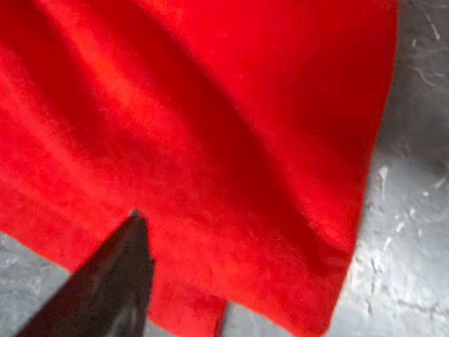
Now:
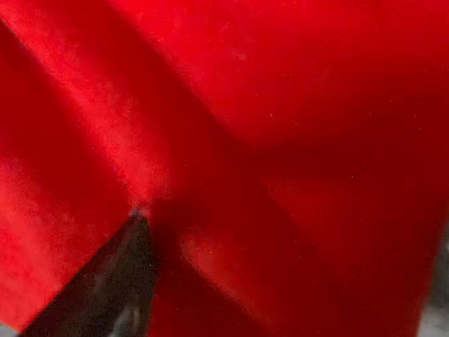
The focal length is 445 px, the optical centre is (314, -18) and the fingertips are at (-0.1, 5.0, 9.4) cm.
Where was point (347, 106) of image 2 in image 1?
[301, 71]
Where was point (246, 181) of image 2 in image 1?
[231, 129]
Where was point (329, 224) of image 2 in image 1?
[292, 157]
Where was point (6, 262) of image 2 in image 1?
[59, 195]
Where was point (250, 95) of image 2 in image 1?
[235, 62]
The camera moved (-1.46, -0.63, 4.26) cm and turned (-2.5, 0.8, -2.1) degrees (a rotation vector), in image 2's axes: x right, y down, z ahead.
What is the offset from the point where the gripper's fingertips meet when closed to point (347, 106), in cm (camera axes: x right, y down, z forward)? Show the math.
Match in image 1: (301, 71)
Lens distortion: small
Without the rotation = (301, 71) rotated by (2.5, -0.8, 2.1) degrees = (292, 50)
Parallax in y = 50 - 106 = -56 px
Pixels from centre = 50 - (-18) = 68 px
Depth = (focal length * move down - pixels from centre * move ahead) / parallax = (445 * (-0.63) - 68 * 4.26) / (-56) = (-280.35 - 289.68) / (-56) = -570.03 / (-56) = 10.2 cm
Right of the camera = (x - centre x) * depth / focal length = (347 - 314) * 10.2 / 445 = 0.8 cm
Down from the camera = (y - centre y) * depth / focal length = (106 - (-18)) * 10.2 / 445 = 2.8 cm
From the fingertips = (right, down, depth) - fingertips = (0.8, 2.8, 10.2) - (-0.1, 5.0, 9.4) = (0.9, -2.2, 0.8) cm
Would closing now pinch that exact spot? no
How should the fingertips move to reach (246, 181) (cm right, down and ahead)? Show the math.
Match in image 1: (231, 129)
Lens distortion: small
Without the rotation = (231, 129) rotated by (2.5, -0.8, 2.1) degrees = (221, 105)
Parallax in y = 105 - 181 = -76 px
Pixels from centre = 105 - (-18) = 123 px
Depth = (focal length * move down - pixels from centre * move ahead) / parallax = (445 * (-0.63) - 123 * 4.26) / (-76) = (-280.35 - 523.98) / (-76) = -804.33 / (-76) = 10.6 cm
Right of the camera ~ -1.6 cm
Down from the camera ~ 4.4 cm
From the fingertips = (right, down, depth) - fingertips = (-1.6, 4.4, 10.6) - (-0.1, 5.0, 9.4) = (-1.5, -0.6, 1.2) cm
Would closing now pinch that exact spot? maybe
